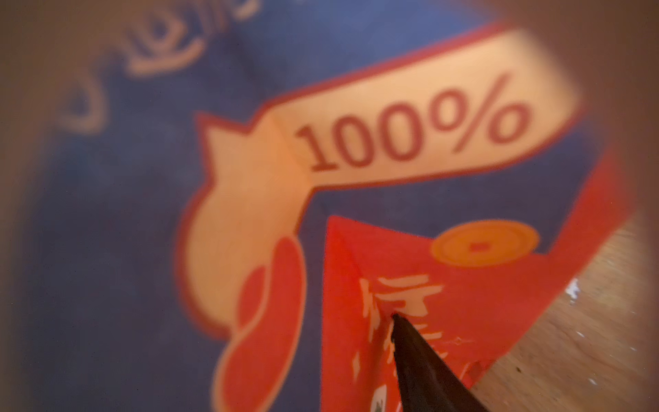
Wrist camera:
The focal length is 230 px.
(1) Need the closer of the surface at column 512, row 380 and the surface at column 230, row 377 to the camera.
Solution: surface at column 230, row 377
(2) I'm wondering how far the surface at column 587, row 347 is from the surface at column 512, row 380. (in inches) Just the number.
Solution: 2.2
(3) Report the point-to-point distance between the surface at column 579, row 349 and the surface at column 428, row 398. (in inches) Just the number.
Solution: 7.3
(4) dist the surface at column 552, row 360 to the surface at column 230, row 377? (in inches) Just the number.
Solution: 8.8
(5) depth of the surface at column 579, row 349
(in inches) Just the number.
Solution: 6.4
